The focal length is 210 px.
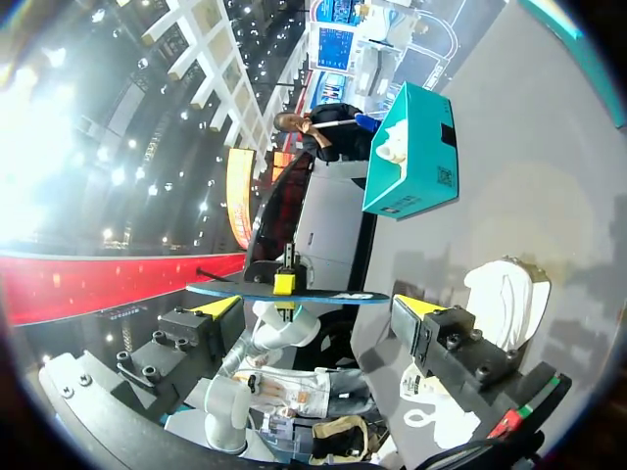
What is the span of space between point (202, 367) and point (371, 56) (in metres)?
6.86

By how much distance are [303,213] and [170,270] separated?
473.6 centimetres

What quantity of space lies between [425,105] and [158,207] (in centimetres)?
627.3

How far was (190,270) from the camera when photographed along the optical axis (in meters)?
5.53

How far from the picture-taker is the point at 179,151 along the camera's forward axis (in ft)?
15.68

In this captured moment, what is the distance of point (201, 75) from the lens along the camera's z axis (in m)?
4.31

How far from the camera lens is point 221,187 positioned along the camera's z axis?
6.79 meters

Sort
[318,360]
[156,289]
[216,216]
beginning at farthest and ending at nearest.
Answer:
1. [216,216]
2. [156,289]
3. [318,360]

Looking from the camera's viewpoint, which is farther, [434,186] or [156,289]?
[156,289]

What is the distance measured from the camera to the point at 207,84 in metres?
4.57

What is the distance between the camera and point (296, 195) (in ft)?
9.14

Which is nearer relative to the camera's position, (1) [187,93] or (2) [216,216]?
(1) [187,93]

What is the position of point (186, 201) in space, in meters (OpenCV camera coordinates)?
(-3.996, -0.772, 5.513)

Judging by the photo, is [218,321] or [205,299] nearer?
[218,321]

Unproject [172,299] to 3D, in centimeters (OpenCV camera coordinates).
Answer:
(-446.0, 228.1, 507.4)

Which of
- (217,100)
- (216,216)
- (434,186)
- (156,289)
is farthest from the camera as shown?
(216,216)

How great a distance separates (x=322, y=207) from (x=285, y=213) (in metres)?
0.51

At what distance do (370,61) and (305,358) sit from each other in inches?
285.61

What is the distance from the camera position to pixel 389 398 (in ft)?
1.31

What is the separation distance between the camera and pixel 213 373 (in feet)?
0.23

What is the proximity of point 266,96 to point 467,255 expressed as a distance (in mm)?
8638

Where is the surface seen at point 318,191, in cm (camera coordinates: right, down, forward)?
(4.2, -45.3, 268.5)

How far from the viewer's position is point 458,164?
38.6cm
